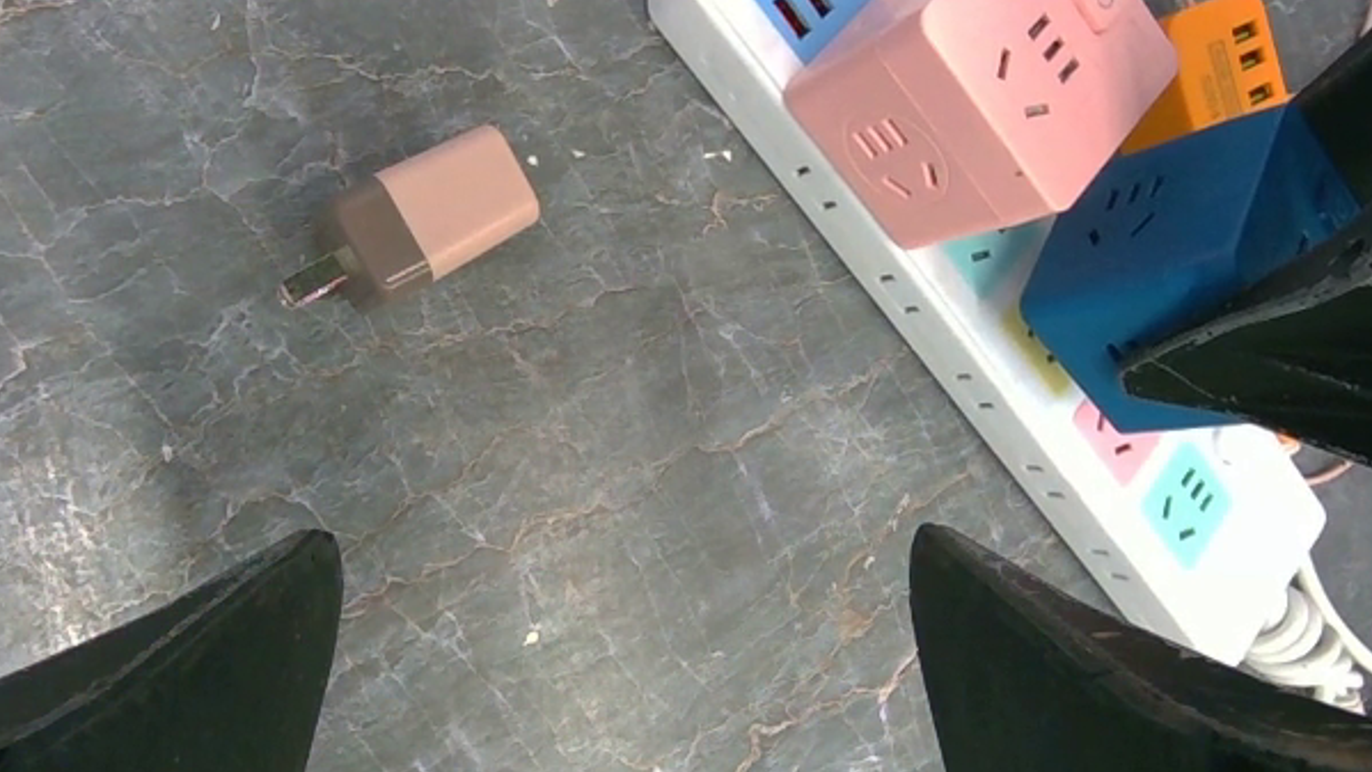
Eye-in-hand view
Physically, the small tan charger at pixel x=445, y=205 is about 7 centimetres in length.
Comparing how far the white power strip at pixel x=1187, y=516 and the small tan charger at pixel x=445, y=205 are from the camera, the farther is the white power strip.
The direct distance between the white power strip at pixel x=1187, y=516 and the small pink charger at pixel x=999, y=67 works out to 19 centimetres.
